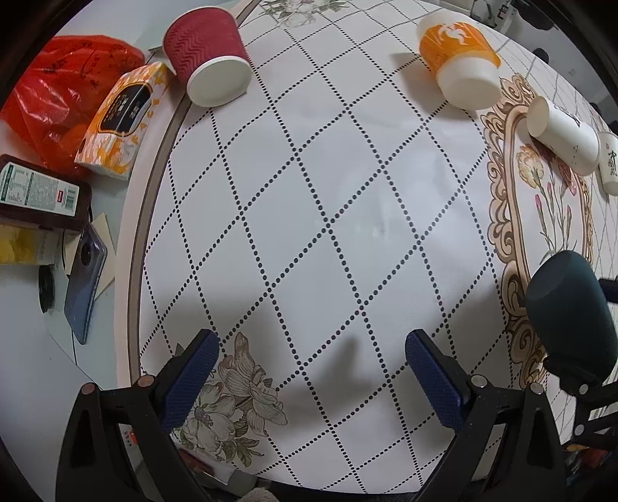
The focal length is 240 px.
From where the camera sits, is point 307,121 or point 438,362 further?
point 307,121

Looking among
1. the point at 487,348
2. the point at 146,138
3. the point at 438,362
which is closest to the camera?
the point at 438,362

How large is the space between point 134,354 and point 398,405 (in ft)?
0.86

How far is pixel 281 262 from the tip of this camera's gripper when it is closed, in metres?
0.06

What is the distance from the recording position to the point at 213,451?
0.17 meters

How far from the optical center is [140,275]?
19.0cm

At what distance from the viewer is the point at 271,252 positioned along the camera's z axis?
175mm

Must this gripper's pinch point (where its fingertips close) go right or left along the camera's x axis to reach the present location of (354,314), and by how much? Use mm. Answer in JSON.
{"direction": "right", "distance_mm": 32}

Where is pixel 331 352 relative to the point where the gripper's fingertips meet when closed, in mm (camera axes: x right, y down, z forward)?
(16, 32, 35)

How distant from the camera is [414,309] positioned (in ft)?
0.53

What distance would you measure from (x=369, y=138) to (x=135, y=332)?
0.941 ft

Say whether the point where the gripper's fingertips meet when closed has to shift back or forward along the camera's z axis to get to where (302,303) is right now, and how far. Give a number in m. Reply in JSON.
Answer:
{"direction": "forward", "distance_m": 0.040}

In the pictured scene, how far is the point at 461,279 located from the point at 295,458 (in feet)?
0.70

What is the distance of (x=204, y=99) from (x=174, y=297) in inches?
7.23

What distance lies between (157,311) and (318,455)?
0.650 feet

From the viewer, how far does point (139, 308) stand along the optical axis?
189 millimetres

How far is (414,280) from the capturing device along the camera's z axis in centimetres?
16.1

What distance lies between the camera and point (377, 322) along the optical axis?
16.3cm

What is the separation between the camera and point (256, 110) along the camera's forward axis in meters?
0.18

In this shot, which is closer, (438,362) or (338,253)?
(438,362)

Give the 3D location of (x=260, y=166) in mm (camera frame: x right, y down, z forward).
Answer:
(-40, -78, 179)

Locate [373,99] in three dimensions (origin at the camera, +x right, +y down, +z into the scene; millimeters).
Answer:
(57, -145, 170)

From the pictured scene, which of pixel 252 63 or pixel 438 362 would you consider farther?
pixel 252 63

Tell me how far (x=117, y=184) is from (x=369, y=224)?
278 mm

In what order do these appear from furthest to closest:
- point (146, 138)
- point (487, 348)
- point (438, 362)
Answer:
point (146, 138) > point (487, 348) > point (438, 362)

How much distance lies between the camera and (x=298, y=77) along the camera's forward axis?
17.9 centimetres

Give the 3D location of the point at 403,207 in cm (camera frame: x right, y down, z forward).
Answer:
(6.9, -4.1, 16.4)
